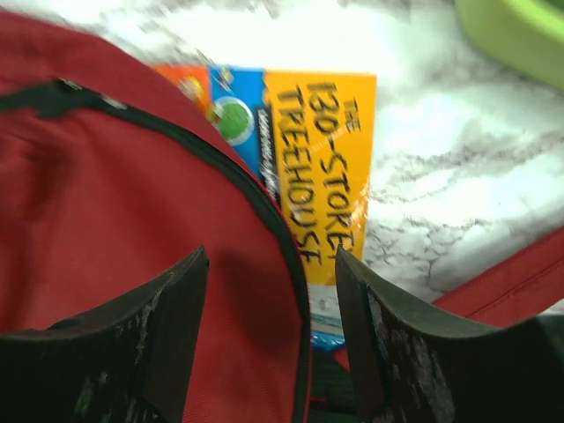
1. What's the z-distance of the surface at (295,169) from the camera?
211 mm
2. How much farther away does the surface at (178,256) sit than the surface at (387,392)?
118 mm
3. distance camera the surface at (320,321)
237 mm
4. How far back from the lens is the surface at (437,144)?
227 mm
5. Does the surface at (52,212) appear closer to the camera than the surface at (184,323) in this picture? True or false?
false
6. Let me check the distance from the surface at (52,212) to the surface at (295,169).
145 mm
